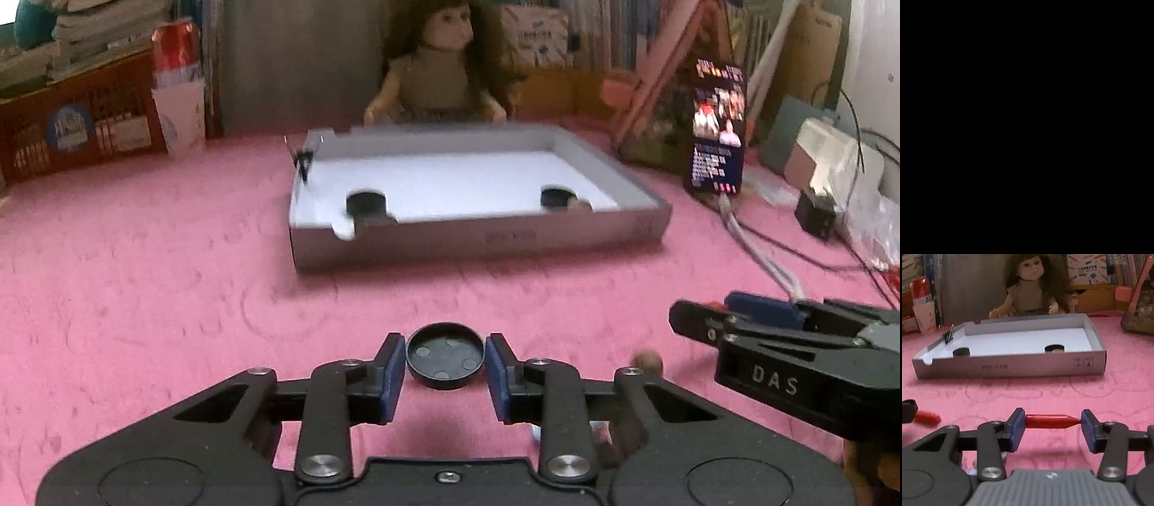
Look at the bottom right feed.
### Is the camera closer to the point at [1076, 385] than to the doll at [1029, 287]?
yes

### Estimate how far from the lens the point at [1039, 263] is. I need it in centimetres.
46.7

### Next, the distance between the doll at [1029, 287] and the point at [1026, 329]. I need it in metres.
0.124

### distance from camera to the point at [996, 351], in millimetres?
384

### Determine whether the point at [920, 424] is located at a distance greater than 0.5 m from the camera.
no

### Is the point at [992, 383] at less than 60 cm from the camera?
yes

